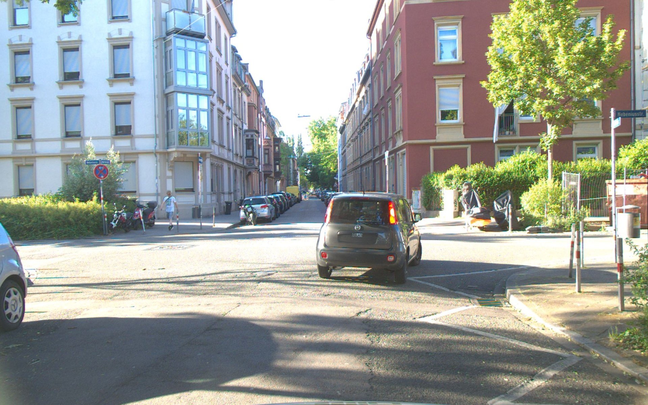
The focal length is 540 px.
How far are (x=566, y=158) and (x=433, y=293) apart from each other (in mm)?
23801

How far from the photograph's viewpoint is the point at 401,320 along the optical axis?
21.7 feet

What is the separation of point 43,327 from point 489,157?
26474 mm

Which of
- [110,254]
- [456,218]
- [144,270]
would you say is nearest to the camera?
[144,270]

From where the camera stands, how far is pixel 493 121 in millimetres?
29772

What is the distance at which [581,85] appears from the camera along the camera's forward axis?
19.5 m

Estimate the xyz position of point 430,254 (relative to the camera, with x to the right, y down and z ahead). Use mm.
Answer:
(2467, 1278, 13232)

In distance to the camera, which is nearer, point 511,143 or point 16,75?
point 511,143

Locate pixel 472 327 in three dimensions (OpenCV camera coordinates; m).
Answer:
(1.67, 1.43, 6.37)

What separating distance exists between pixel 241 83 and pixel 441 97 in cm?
2547

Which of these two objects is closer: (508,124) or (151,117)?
(151,117)

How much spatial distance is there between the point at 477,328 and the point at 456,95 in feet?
83.3

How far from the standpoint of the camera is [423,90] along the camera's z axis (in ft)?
99.2

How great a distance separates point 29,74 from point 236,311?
32.9m

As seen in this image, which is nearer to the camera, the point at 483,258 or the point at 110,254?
the point at 483,258

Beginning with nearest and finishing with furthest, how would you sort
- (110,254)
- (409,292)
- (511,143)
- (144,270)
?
(409,292) < (144,270) < (110,254) < (511,143)

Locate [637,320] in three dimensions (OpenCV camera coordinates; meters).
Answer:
(3.11, 1.16, 5.49)

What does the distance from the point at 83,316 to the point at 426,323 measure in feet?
14.6

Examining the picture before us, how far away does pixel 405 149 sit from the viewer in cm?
3155

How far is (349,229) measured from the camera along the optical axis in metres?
9.34

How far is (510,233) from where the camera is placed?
19.0 metres

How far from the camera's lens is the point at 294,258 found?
12658 millimetres

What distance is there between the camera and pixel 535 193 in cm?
2042
